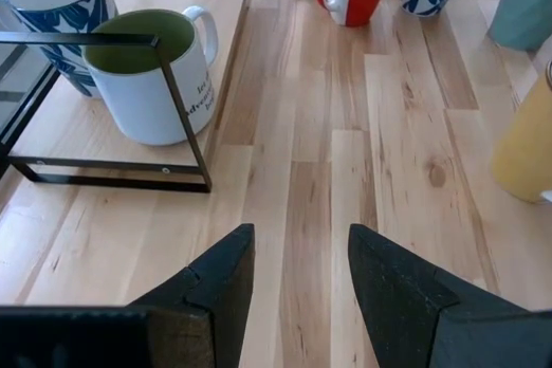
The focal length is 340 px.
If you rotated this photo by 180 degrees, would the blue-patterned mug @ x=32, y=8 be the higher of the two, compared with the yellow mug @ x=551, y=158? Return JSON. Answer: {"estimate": "no"}
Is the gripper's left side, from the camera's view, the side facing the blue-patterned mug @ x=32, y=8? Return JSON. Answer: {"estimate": "yes"}
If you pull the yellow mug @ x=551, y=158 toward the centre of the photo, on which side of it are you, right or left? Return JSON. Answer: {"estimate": "left"}
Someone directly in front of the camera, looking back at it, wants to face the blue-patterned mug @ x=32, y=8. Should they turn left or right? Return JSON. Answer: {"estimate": "right"}
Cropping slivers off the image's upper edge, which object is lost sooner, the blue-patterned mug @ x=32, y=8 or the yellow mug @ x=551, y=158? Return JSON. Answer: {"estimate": "the blue-patterned mug"}
